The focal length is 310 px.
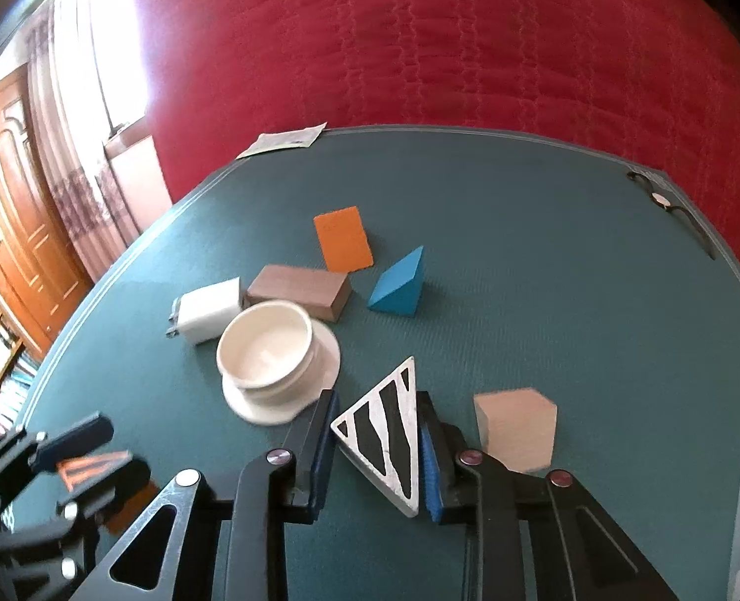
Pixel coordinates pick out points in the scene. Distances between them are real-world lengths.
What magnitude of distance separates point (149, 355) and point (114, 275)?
0.18m

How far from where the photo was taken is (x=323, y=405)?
105mm

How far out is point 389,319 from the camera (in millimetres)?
165

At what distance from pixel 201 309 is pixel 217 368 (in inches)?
1.41

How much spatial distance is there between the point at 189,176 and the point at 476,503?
89.4cm

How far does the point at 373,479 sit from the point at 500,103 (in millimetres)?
536

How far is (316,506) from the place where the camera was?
0.212 ft

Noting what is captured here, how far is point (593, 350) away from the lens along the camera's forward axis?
0.429 feet

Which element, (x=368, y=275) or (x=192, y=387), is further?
(x=368, y=275)

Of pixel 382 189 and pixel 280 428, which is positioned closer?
pixel 280 428

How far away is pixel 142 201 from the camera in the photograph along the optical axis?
1347 millimetres

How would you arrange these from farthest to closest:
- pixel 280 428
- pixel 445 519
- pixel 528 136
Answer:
pixel 528 136, pixel 280 428, pixel 445 519

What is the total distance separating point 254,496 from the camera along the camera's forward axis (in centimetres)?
5.9

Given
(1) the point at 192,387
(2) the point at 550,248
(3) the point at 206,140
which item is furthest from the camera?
(3) the point at 206,140

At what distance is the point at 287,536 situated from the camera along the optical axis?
0.09 metres

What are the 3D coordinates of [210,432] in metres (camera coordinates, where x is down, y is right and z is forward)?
(0.065, -0.080, 0.127)

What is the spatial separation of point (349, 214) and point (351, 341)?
87 mm

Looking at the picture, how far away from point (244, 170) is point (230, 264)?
0.25 meters

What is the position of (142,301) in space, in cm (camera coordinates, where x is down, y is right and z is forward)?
(-0.2, -20.0, 21.3)

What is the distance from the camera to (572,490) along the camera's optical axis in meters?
0.06

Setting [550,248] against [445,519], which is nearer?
[445,519]

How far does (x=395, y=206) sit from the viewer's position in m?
0.25

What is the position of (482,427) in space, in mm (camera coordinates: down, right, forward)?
(51, 45, 109)
